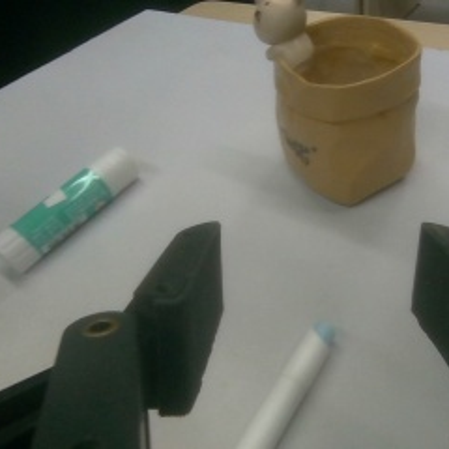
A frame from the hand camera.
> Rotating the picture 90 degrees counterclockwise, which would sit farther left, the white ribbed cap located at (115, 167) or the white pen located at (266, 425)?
the white ribbed cap
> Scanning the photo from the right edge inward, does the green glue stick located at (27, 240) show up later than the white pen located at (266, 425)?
yes
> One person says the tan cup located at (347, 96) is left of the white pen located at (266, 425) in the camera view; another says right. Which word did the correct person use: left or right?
right
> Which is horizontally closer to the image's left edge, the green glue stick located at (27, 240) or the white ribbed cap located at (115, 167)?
the green glue stick
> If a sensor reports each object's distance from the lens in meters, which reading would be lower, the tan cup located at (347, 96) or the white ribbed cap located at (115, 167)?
the tan cup
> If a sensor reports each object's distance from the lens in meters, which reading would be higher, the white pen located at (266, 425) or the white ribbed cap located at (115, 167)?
the white ribbed cap
